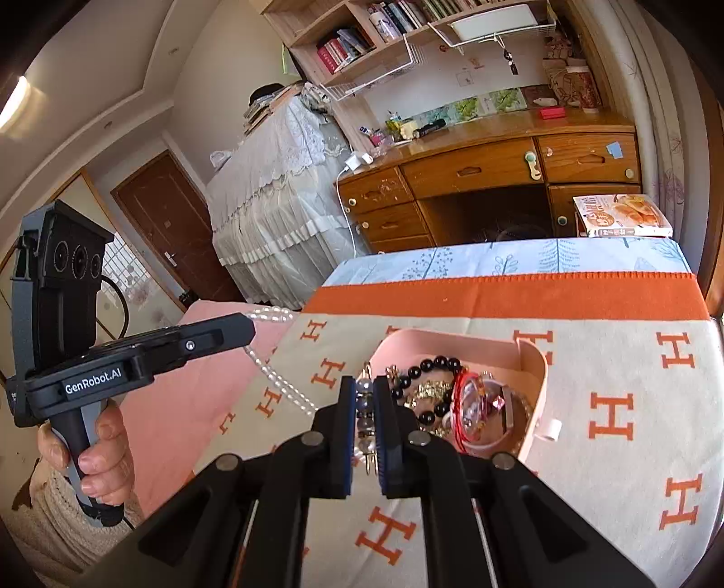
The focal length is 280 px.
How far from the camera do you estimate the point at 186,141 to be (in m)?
2.13

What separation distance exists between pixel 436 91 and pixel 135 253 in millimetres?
2694

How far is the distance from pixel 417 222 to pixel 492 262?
0.74 metres

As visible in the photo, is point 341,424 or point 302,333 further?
point 302,333

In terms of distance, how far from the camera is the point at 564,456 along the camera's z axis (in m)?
0.16

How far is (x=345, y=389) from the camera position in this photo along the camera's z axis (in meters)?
0.11

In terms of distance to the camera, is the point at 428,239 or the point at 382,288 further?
the point at 428,239

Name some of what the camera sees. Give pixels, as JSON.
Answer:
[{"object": "blanket", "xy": [624, 361]}]

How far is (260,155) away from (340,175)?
0.60 meters

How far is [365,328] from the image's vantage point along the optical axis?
16.04 inches

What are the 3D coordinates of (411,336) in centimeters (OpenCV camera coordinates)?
(5.2, 2.7, 29.8)

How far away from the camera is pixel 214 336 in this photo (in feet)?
0.45

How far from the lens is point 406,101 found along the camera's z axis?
109.9 centimetres

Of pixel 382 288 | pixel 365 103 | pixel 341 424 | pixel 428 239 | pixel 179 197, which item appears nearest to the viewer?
pixel 341 424

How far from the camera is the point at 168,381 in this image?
1048 mm

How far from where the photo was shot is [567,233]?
2.306 ft

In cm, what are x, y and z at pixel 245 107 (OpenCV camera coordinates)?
(-90.4, -156.3, 154.3)

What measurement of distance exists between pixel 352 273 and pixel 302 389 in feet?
0.87
